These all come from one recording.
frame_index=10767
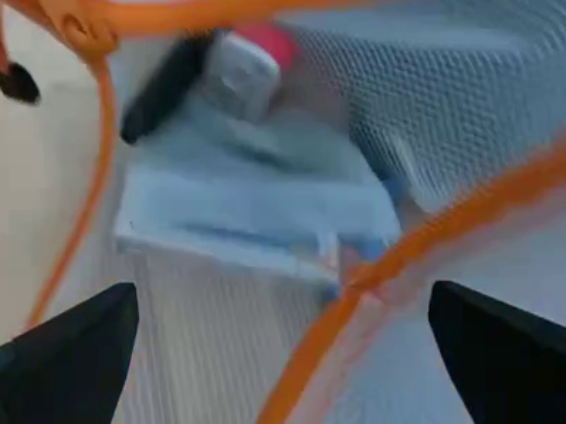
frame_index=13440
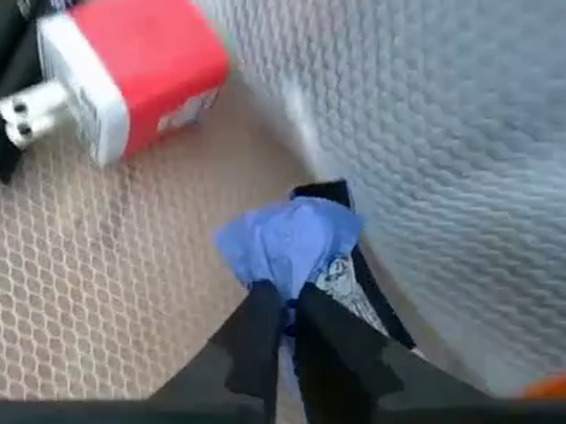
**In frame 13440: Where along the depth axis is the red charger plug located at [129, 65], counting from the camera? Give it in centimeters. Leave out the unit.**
11.3

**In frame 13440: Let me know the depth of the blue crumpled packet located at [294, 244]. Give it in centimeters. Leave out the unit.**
10.5

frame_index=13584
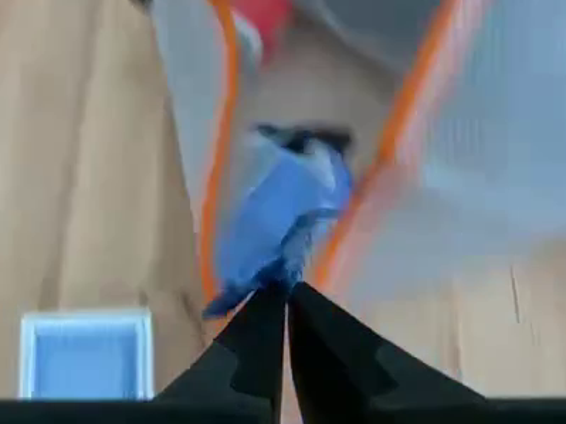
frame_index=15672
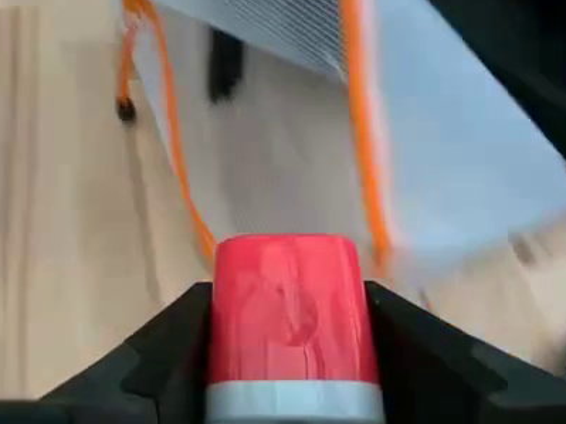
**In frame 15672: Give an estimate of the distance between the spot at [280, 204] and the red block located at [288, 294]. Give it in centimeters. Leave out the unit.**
20.7

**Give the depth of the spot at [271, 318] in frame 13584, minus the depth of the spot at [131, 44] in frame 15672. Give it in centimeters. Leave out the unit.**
-24.0

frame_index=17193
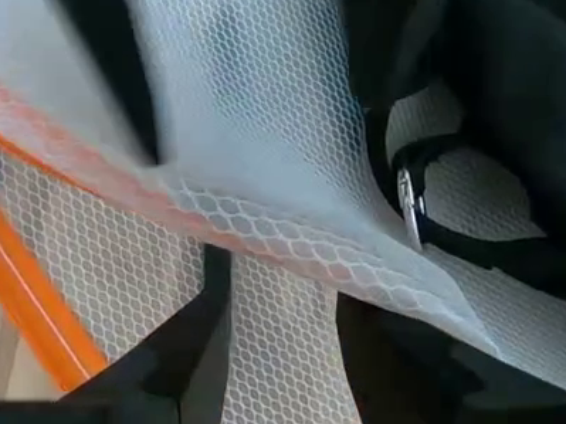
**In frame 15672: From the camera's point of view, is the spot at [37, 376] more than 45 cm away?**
no

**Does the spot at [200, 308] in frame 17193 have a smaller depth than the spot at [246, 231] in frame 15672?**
yes

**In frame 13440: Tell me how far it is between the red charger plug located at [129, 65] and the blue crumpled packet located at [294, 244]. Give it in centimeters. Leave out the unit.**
6.1

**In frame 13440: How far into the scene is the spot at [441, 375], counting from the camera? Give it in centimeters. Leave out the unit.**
6.5

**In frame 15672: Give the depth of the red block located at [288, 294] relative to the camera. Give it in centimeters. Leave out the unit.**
8.8

